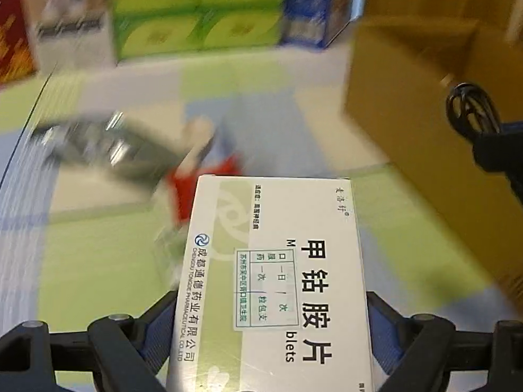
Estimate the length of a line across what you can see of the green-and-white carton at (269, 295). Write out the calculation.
Actual size ≈ 6.8 cm
Endpoints: (178, 294), (365, 298)
Size in the image = sqrt((365 - 178)^2 + (298 - 294)^2) = 187 px
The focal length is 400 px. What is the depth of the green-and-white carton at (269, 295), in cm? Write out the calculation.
Depth = focal length * actual size / size in the image = 400 * 6.8 / 187 = 14.5 cm
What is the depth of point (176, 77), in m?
0.54
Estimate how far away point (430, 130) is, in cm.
34.3
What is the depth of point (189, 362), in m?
0.12
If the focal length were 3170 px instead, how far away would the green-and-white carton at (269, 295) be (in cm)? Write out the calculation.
Depth = focal length * actual size / size in the image = 3170 * 6.8 / 187 = 115.3 cm
